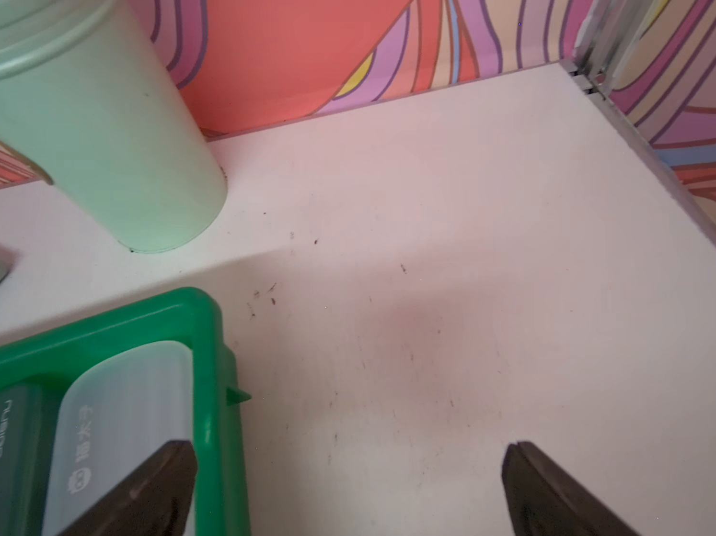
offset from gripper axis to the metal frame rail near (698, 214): right by 261 millimeters, then up by 18 millimeters
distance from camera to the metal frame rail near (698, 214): 249 millimeters
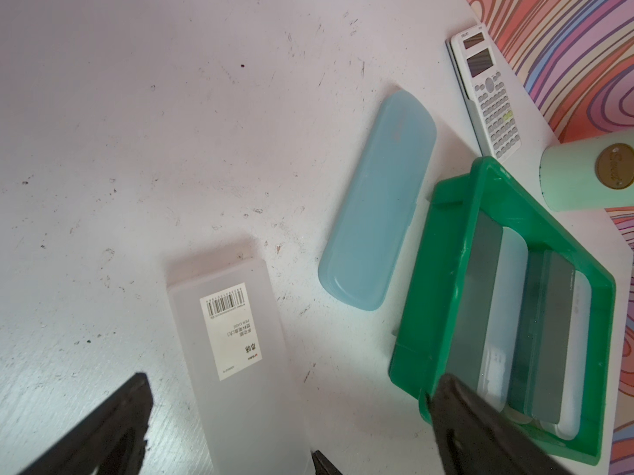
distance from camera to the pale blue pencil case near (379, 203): 286 millimeters
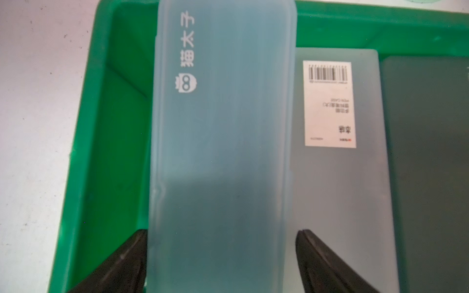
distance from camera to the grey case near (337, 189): 116 millimeters
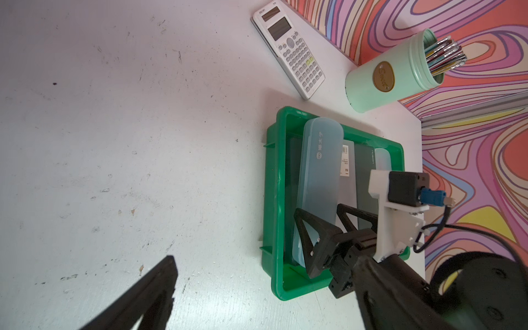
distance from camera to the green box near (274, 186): 257 millimeters
